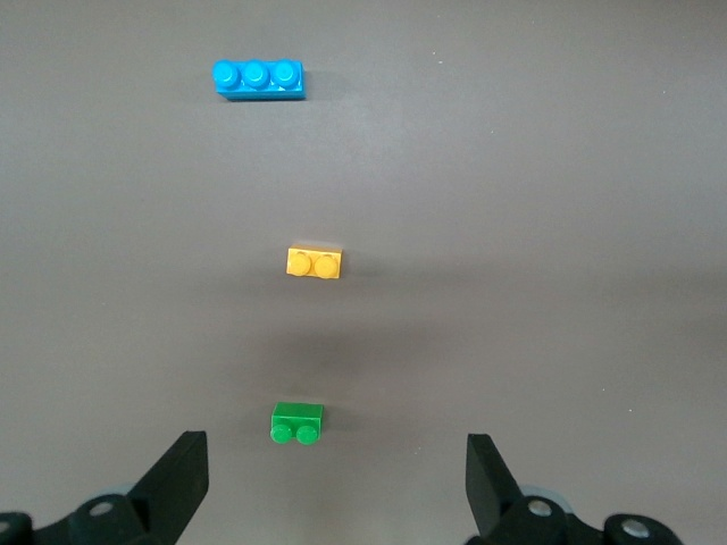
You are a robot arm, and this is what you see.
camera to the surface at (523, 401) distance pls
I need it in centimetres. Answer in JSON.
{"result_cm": 60.6}

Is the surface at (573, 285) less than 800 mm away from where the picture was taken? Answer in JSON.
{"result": true}

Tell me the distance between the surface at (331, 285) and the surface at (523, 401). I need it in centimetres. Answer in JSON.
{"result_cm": 31.0}

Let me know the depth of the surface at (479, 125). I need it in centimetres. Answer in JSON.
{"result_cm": 53.0}

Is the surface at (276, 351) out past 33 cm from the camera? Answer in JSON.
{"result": true}

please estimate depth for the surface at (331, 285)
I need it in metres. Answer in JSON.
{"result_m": 0.565}

